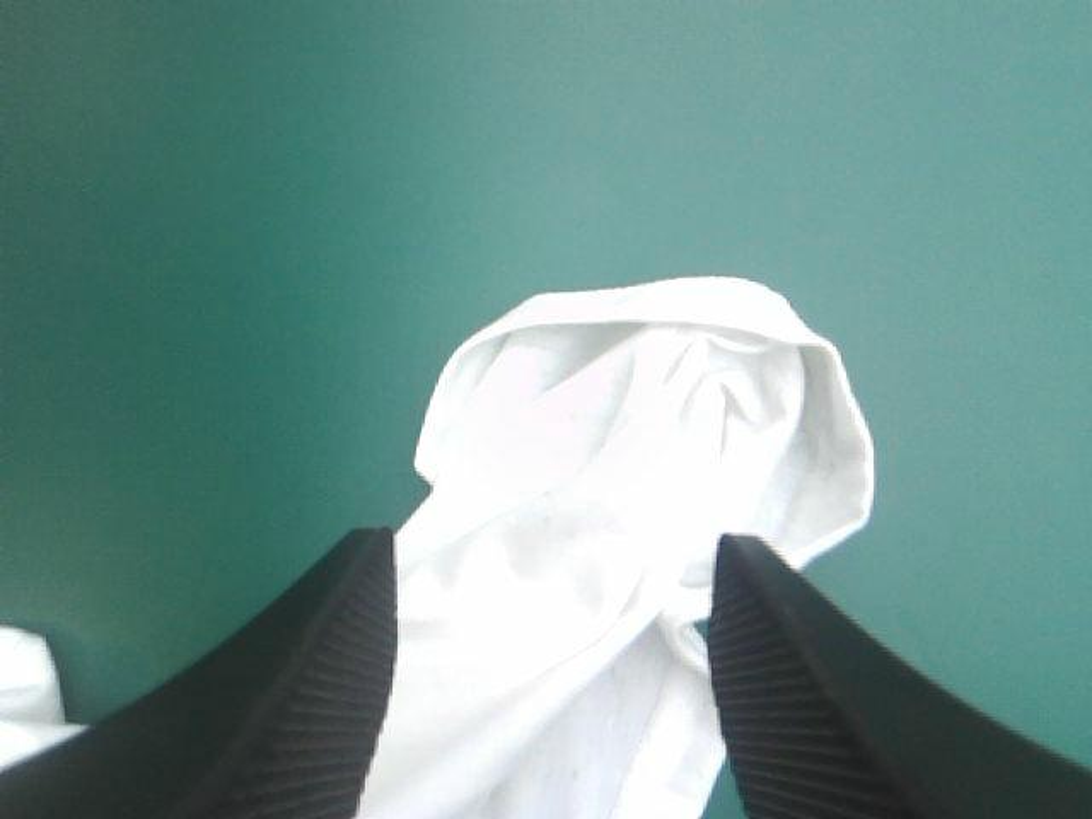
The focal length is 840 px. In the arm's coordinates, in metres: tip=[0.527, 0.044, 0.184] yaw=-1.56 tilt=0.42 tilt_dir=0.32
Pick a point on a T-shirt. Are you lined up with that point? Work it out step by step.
T-shirt: at (632, 429)
Where the gripper would land: (596, 511)
Offset right in the picture ≈ 0.009 m
Offset up in the picture ≈ 0.022 m
Picture right, in the arm's axes = (cos(yaw), sin(yaw)) = (cos(-1.56), sin(-1.56)) = (0.011, -1.000)
Picture up, in the arm's axes = (-sin(yaw), cos(yaw)) = (1.000, 0.011)
Move = offset right × picture right + offset up × picture up = 0.009 × (0.011, -1.000) + 0.022 × (1.000, 0.011) = (0.022, -0.009) m
Target = tip + move = (0.527, 0.044) + (0.022, -0.009) = (0.549, 0.035) m
Length of the move = √(0.022² + (-0.009)²) = 0.024 m
Lined up (within 0.02 m)? 0.024 ≥ 0.02, so no
